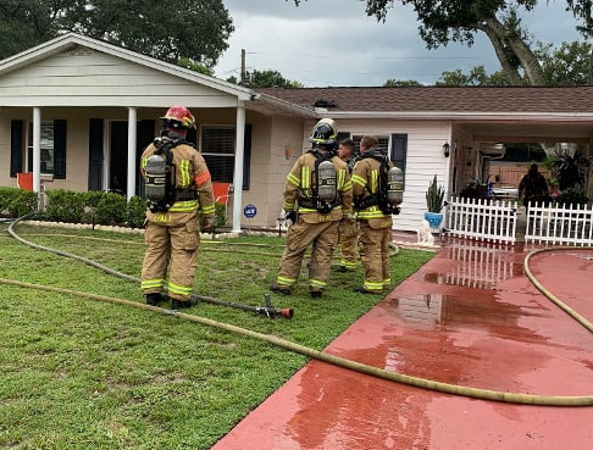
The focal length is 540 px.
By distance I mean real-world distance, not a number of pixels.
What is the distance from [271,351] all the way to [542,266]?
19.0 feet

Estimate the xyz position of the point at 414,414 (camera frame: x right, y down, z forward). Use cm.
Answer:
(70, 111, 317)

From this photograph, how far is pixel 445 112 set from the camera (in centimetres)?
1083

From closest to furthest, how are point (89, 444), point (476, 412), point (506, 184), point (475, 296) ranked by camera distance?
point (89, 444), point (476, 412), point (475, 296), point (506, 184)

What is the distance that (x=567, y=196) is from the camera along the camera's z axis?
44.6ft

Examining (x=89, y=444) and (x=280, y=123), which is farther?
(x=280, y=123)

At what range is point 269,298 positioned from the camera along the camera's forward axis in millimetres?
4828

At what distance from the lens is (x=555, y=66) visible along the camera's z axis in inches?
1303

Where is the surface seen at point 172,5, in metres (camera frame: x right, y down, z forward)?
(-7.47, -13.30, 32.62)

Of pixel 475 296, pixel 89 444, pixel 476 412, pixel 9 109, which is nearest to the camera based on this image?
pixel 89 444

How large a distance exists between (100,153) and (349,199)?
29.4 ft

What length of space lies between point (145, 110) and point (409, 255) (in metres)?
7.11

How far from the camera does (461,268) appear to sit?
25.7 feet

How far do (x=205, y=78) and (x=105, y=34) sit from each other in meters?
27.4

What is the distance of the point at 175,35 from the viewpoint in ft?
106

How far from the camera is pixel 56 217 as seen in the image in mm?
11154

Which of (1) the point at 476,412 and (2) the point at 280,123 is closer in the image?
(1) the point at 476,412

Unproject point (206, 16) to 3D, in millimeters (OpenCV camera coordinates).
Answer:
(-5533, -12924, 33278)

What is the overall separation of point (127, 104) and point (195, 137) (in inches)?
73.4

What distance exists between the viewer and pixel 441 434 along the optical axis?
115 inches

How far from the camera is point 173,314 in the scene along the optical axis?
474 cm

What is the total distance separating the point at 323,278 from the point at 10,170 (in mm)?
11383
